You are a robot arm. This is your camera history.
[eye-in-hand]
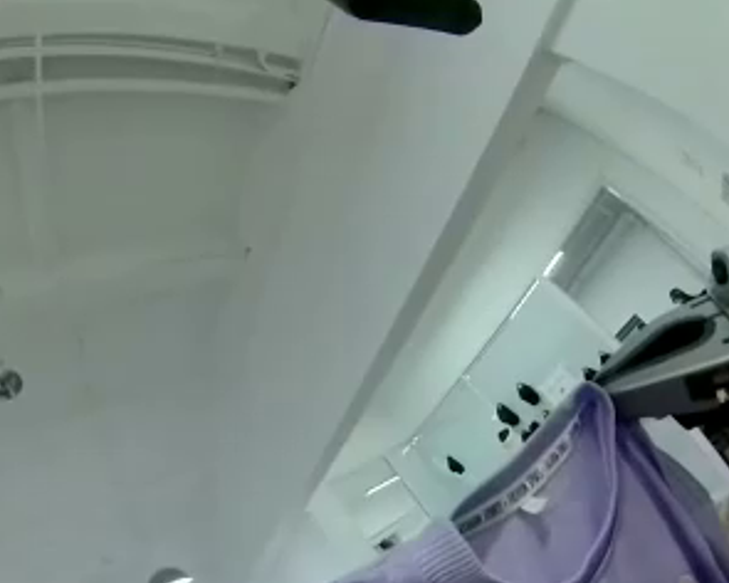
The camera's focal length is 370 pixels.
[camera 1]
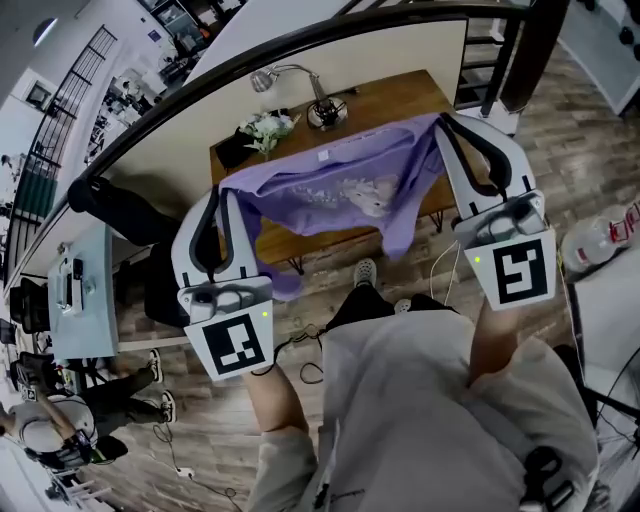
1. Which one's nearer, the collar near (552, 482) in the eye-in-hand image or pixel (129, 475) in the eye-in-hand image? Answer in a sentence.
It's the collar near (552, 482) in the eye-in-hand image.
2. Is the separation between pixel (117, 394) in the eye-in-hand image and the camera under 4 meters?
yes
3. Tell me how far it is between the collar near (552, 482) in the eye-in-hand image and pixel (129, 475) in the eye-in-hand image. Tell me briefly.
Straight line: 4.12 meters.
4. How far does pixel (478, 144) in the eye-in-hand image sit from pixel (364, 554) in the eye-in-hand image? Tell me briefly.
Close to 3.36 meters.
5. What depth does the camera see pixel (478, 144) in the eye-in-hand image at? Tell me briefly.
About 1.42 meters from the camera.
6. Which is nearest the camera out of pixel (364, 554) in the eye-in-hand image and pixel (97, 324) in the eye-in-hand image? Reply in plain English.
Pixel (97, 324) in the eye-in-hand image, by the look of it.
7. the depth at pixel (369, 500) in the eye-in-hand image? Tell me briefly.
Looks like 3.67 meters.
